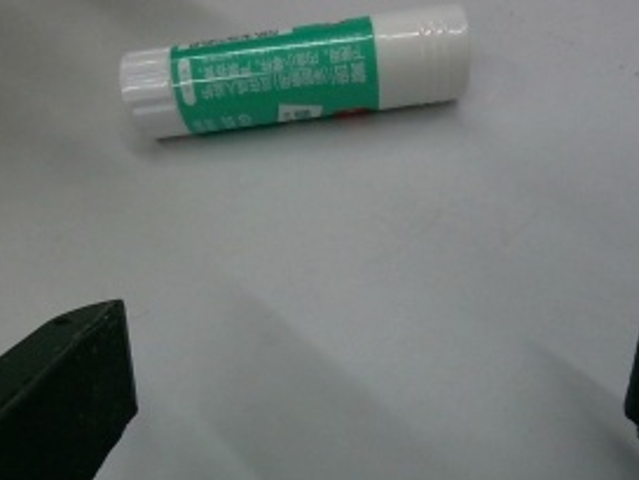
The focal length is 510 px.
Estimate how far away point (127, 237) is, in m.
0.142
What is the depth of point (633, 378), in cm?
8.5
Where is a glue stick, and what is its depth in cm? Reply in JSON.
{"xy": [385, 62], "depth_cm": 13.8}
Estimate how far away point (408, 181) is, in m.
0.142
